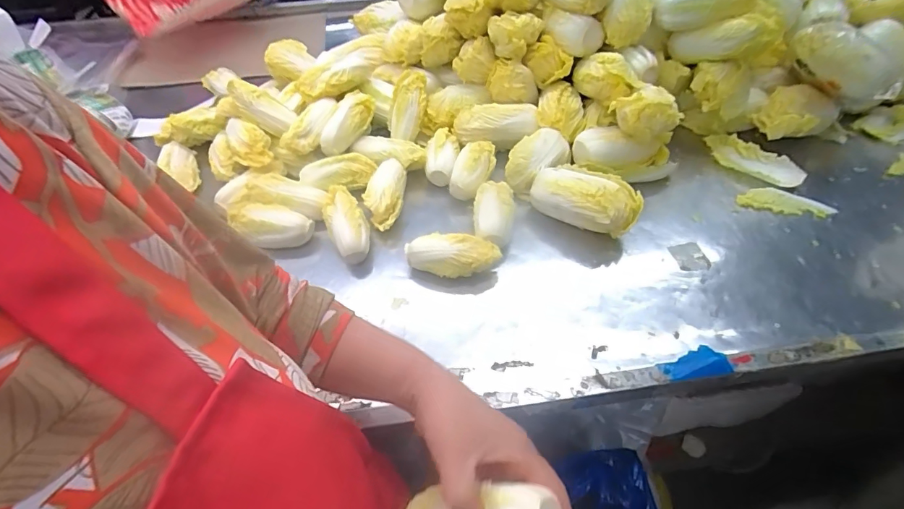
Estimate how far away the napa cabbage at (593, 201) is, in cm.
60.4
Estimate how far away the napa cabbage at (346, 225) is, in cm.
58.5
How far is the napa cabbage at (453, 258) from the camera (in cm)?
56.2
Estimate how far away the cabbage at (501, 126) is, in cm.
69.0
